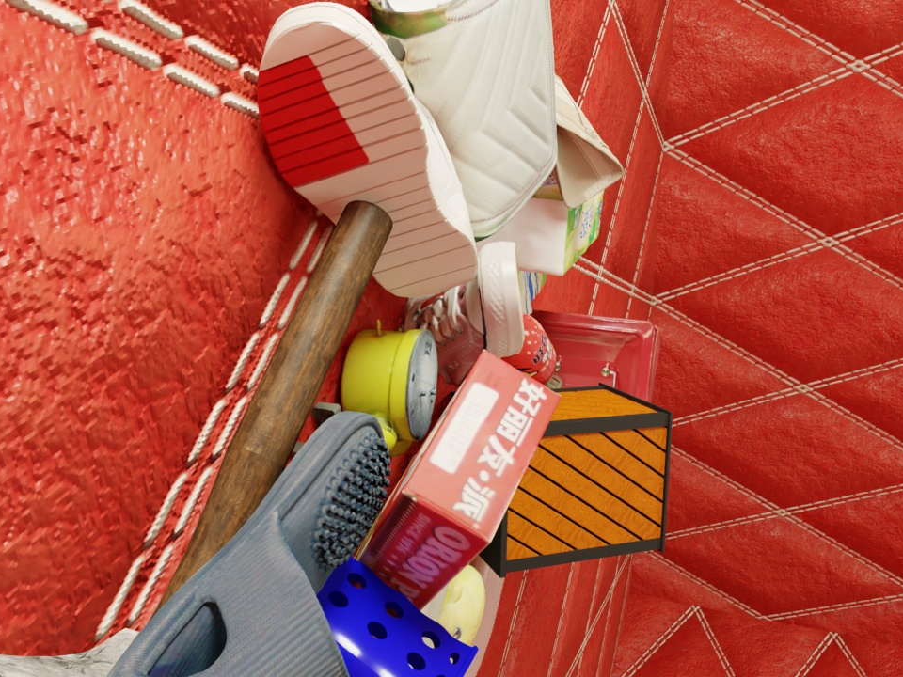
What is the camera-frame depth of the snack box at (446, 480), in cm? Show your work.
Edges: (529, 377), (396, 590)
True span across the line of sight ~ 17.3 cm
Span in the image = sqrt((529 - 396)**2 + (590 - 377)**2) = 251 px
Focal length ~ 860 px
Distance from the camera = focal length * true span / span in the image = 860 * 17.3 / 251 = 59.3 cm
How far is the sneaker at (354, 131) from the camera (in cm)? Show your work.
Edges: (283, 13), (452, 287)
True span across the line of sight ~ 20.6 cm
Span in the image = sqrt((452 - 283)**2 + (287 - 13)**2) = 322 px
Distance from the camera = focal length * true span / span in the image = 860 * 20.6 / 322 = 55.0 cm
